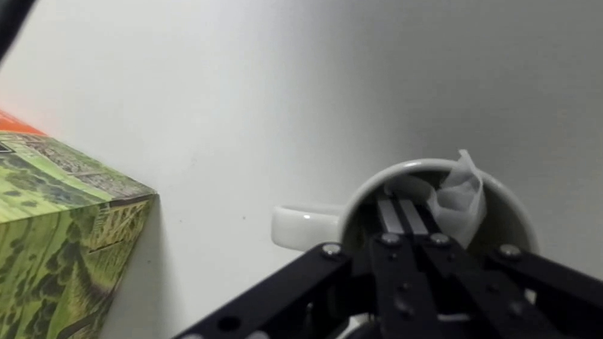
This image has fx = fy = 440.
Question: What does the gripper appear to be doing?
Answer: It seems to be putting a crumpled white item into a cup or taking it out.

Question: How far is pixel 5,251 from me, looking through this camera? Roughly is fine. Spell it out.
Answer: Nineteen centimetres

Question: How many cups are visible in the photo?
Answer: One cup

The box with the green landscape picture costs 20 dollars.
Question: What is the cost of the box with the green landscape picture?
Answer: The box costs 20 dollars.

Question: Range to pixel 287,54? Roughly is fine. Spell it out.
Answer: Twenty-six centimetres

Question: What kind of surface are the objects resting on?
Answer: A plain white surface

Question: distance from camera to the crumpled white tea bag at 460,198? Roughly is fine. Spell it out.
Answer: Sixteen centimetres

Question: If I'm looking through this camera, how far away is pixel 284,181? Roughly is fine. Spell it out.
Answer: Twenty-seven centimetres

